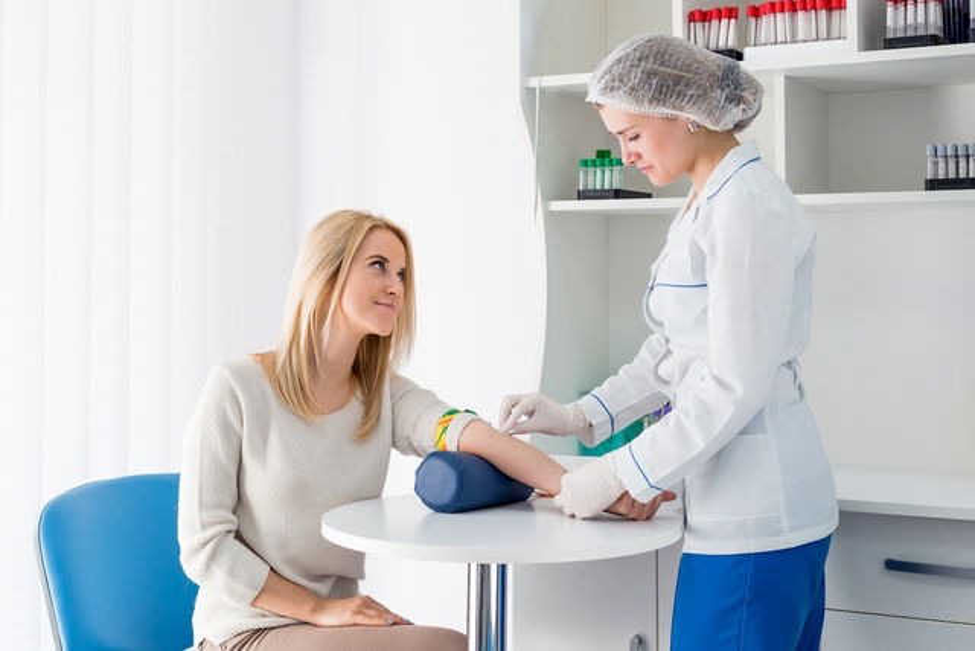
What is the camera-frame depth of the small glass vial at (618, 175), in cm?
251.6
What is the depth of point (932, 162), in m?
2.232
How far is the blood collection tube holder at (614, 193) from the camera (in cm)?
253.5
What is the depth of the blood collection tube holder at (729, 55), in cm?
237.9
